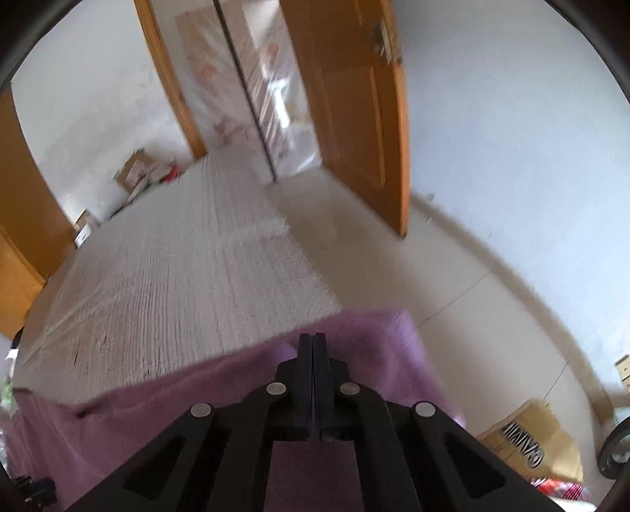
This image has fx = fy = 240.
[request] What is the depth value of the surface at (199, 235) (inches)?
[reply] 10.2 in
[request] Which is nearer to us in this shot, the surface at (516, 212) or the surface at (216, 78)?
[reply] the surface at (516, 212)
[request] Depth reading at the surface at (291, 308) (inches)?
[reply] 6.8 in
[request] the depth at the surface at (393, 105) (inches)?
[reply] 27.0 in
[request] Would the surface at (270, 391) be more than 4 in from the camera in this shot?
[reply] nope
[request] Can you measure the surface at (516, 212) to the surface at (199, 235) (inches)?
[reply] 40.2 in
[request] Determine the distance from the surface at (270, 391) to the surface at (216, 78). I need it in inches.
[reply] 69.8 in
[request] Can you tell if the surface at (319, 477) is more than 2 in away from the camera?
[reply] yep
